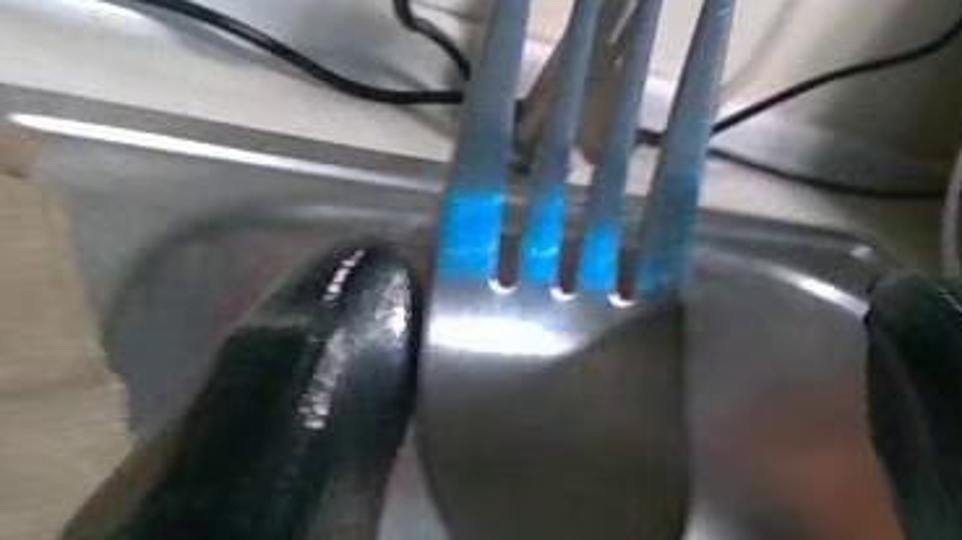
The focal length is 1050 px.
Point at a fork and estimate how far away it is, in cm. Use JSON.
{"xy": [551, 361], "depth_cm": 10.0}
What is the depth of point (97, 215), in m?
0.300
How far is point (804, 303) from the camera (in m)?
0.574
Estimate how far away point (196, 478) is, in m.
0.066
